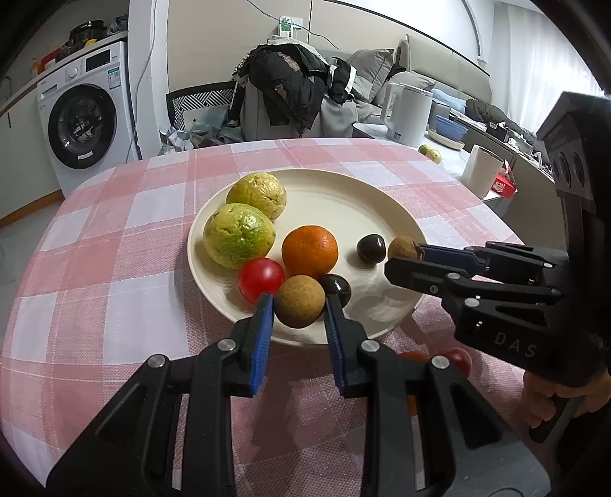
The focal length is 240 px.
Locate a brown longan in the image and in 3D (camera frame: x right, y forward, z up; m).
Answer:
(299, 301), at (0.000, 0.112, -0.030)

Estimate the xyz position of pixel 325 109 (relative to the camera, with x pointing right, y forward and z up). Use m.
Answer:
(0.129, 1.028, 0.641)

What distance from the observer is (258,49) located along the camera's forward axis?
2.837ft

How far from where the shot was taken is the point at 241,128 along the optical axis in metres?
1.430

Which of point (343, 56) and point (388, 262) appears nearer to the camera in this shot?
point (388, 262)

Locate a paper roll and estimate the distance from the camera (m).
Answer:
(480, 172), 0.480 m

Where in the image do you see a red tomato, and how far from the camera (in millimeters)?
(260, 280), 140 millimeters

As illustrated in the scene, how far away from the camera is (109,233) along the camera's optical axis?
198mm

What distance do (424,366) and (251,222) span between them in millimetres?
128

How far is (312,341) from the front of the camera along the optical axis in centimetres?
13.3

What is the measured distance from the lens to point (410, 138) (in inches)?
28.59

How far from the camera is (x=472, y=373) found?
0.119 m

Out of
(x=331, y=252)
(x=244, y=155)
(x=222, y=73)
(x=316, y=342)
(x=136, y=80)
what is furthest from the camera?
(x=222, y=73)

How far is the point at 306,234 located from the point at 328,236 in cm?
1.6

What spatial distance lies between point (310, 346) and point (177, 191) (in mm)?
243

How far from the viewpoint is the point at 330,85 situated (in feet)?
3.375

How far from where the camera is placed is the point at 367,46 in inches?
55.85

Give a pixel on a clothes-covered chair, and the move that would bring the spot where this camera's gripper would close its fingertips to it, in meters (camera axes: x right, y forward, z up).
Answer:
(290,95), offset (-0.034, 0.728, 0.639)

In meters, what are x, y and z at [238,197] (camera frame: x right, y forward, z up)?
(-0.049, 0.187, 0.035)

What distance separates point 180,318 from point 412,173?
0.382m

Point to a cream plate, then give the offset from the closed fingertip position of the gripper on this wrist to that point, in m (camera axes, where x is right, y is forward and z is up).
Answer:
[343, 198], offset (0.049, 0.124, 0.080)
